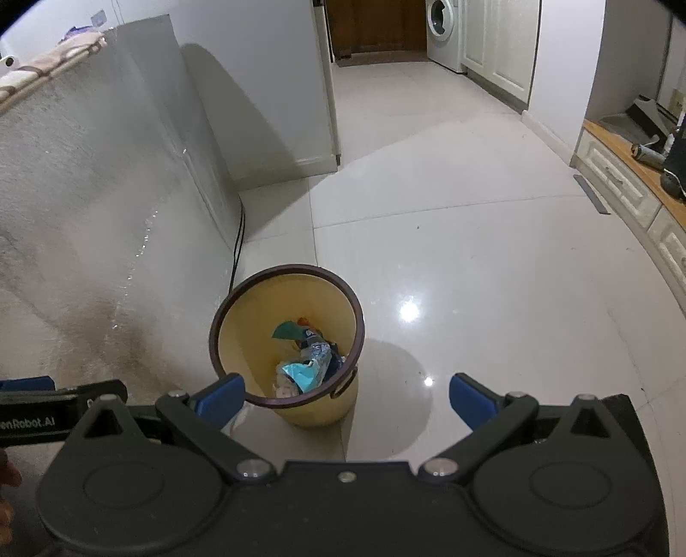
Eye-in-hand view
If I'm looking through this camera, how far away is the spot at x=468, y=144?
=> That's 121.5 centimeters.
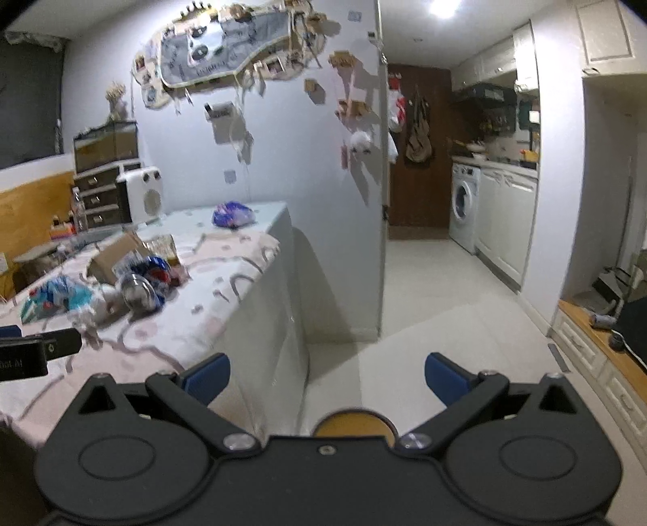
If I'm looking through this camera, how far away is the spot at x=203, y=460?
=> That's 4.7 centimeters.
